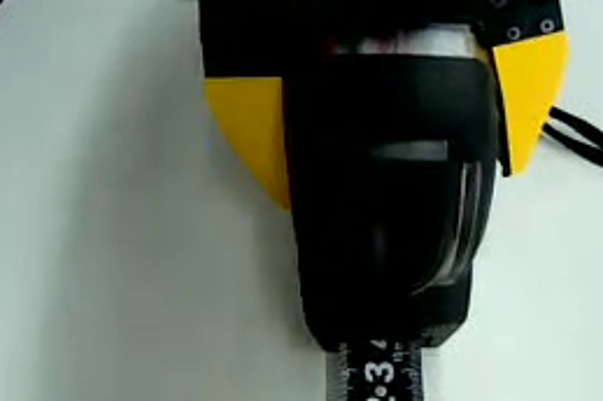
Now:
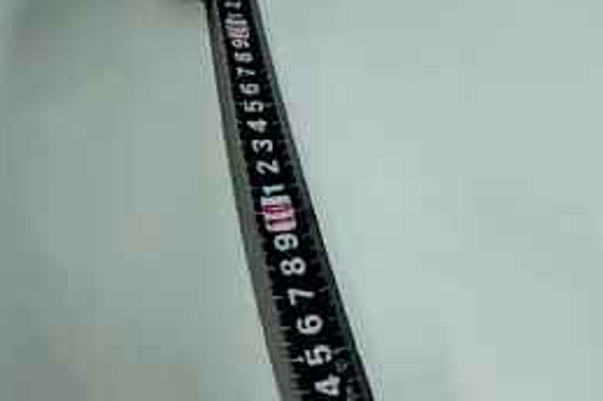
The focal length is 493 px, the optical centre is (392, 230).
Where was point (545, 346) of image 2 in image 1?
out of view
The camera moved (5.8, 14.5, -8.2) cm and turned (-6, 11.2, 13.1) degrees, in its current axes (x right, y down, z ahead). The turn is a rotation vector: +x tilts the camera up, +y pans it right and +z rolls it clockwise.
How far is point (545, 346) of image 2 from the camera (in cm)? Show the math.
In image 1: out of view, so can't triangulate
Estimated depth ≈ 16.7 cm
